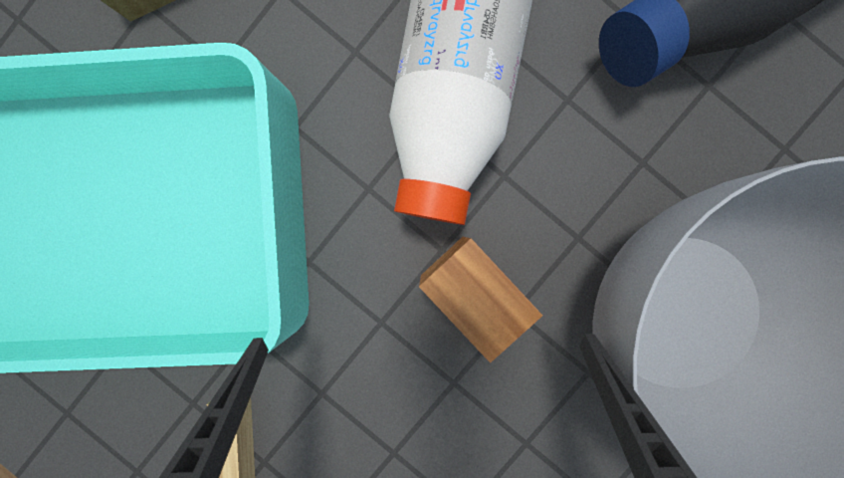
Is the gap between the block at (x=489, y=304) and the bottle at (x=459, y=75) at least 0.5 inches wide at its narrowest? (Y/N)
N.
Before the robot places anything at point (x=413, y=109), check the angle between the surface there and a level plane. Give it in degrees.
39
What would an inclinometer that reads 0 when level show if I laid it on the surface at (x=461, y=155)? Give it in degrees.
34
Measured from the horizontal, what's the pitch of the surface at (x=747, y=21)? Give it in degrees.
59
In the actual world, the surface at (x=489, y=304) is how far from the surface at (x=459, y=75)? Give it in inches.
3.3
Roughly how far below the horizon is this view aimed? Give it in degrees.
88
